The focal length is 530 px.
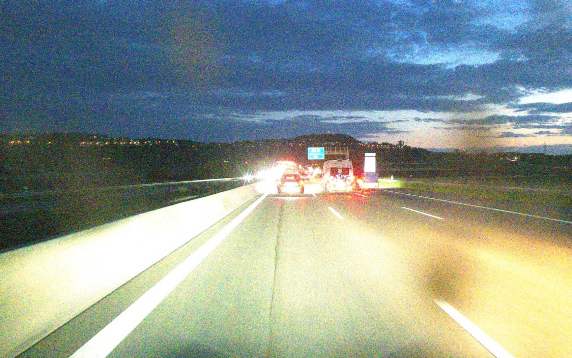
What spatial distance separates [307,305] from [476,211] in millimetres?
16646

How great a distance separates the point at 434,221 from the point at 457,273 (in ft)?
28.6

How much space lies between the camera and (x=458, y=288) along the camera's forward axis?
718 cm

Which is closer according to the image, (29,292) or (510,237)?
(29,292)

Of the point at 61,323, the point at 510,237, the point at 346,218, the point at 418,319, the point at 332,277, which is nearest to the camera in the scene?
the point at 61,323

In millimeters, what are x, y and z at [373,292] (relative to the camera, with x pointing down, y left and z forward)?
(1397, -1131, 6860)

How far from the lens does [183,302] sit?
638cm

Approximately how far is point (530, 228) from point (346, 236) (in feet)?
18.8

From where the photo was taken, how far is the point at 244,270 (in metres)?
8.46

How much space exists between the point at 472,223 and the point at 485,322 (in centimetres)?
1141

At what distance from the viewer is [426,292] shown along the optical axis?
6.83 m

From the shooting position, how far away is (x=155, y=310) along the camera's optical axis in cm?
598

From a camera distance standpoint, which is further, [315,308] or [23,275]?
[315,308]

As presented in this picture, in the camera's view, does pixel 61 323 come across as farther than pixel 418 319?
No

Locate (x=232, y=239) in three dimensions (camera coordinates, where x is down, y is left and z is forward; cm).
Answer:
(134, 125, 1243)

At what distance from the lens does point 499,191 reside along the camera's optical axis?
33788 millimetres

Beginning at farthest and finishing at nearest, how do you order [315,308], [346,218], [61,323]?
[346,218] → [315,308] → [61,323]

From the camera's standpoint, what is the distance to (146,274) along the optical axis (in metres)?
8.04

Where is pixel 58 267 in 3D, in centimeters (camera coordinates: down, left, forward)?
(89, 241, 572)

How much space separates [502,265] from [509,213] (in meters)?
12.2

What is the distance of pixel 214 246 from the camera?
1117cm

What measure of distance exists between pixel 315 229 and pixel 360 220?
330 cm

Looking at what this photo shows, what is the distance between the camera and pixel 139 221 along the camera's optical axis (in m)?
8.83
